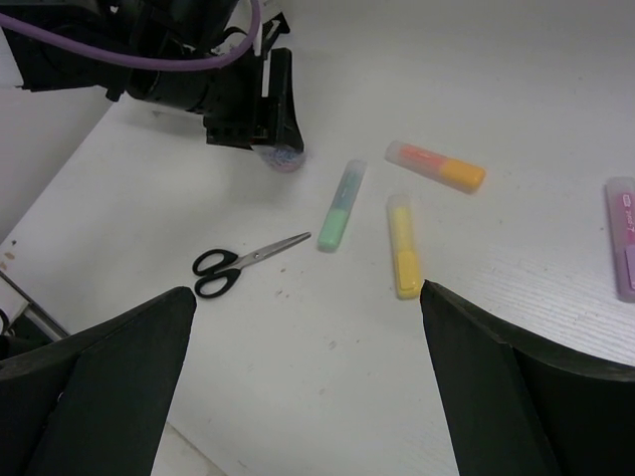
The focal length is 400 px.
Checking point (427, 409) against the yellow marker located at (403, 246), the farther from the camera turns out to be the yellow marker located at (403, 246).
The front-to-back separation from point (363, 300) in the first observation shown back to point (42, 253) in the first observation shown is 0.221 m.
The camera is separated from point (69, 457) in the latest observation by 0.076 m.
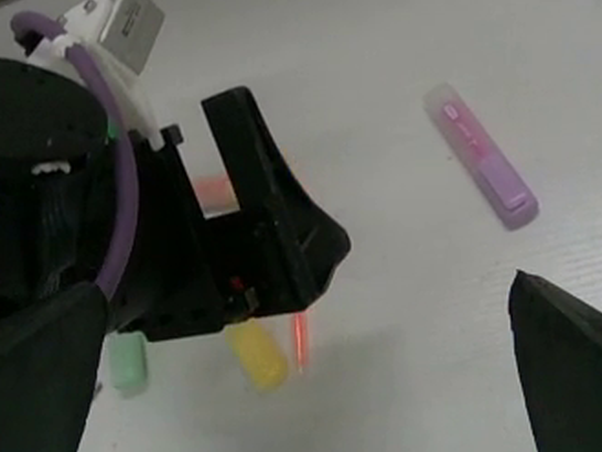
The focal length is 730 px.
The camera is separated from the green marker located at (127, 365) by 0.512 m.
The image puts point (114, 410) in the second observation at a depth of 0.514 m.
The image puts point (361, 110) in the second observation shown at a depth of 0.532 m.
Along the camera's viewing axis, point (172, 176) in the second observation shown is 0.304 m out.
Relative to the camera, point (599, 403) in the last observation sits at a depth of 0.099 m.
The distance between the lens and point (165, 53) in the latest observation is 0.645 m.
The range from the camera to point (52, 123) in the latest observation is 0.210 m.
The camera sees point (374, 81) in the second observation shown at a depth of 0.538 m.
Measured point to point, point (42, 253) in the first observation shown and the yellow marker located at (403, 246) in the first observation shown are 0.575 m apart.
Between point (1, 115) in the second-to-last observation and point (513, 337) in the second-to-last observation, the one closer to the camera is point (513, 337) in the second-to-last observation.
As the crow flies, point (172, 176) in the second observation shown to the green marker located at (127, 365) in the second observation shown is 0.248 m.
